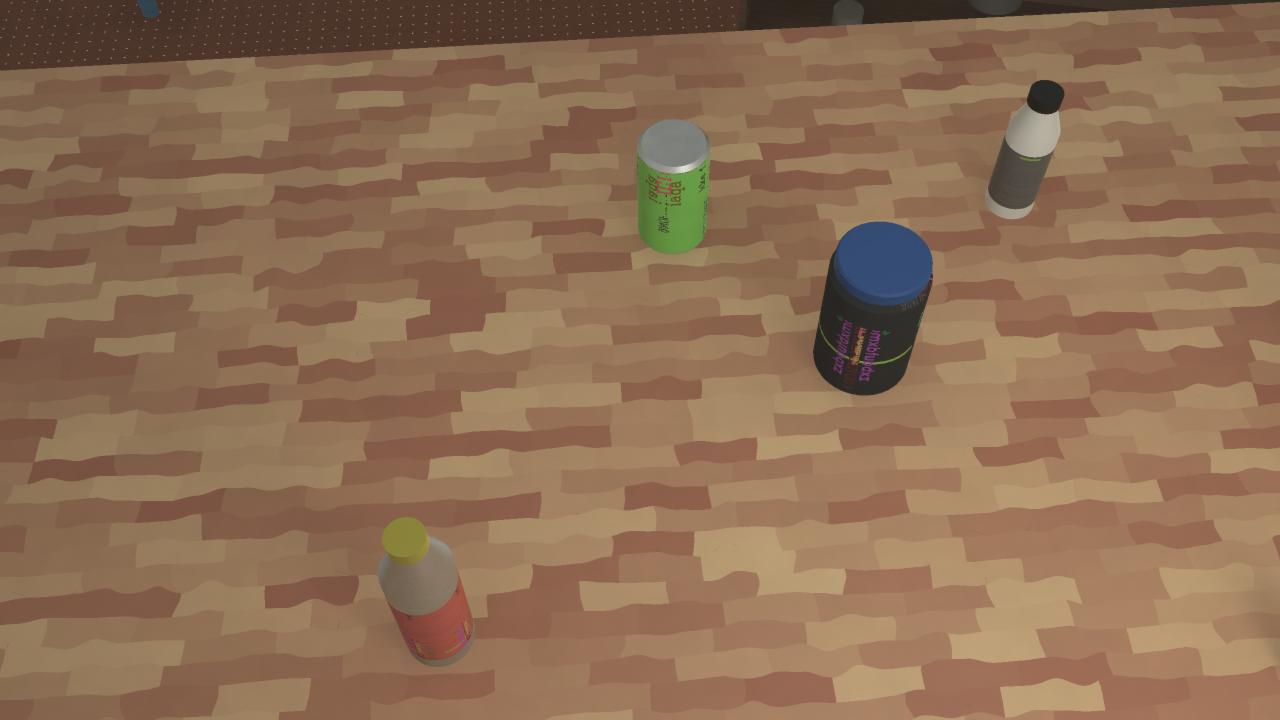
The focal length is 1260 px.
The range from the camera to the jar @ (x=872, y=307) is 101.3 centimeters.
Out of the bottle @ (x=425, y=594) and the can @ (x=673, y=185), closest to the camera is the bottle.
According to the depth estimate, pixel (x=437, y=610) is 90.3 centimeters from the camera.
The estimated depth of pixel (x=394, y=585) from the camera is 87.9 centimeters.
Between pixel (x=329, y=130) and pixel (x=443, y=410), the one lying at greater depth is pixel (x=329, y=130).
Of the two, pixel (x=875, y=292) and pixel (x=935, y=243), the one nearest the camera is pixel (x=875, y=292).
